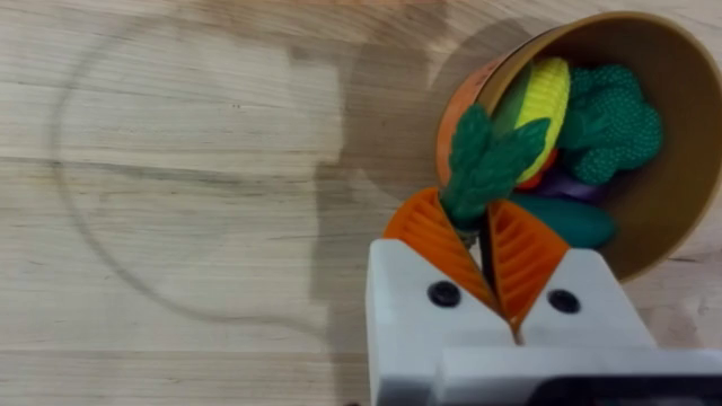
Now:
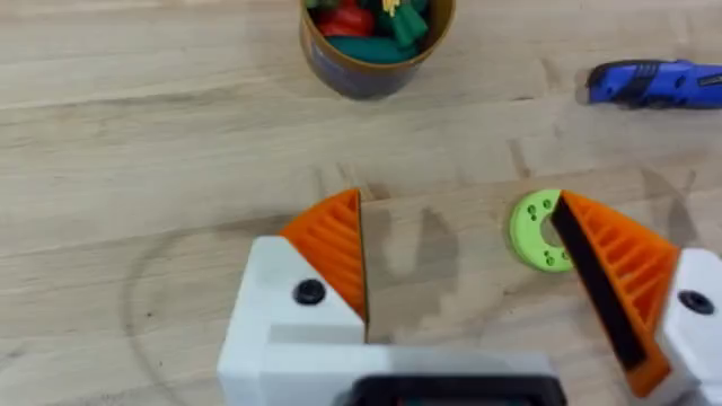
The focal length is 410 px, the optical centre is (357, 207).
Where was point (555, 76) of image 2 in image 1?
out of view
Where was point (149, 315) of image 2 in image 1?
out of view
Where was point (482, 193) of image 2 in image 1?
out of view
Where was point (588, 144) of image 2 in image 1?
out of view
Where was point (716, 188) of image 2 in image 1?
out of view
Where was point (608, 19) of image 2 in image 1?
out of view
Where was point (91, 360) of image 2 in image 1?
out of view
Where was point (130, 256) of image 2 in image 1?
out of view
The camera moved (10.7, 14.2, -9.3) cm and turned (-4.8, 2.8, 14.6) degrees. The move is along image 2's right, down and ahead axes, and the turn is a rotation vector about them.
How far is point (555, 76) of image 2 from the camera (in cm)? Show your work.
In image 1: out of view, so can't triangulate
Depth ~ 40.7 cm
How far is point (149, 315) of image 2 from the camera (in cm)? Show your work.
In image 1: out of view, so can't triangulate
Depth ~ 32.8 cm
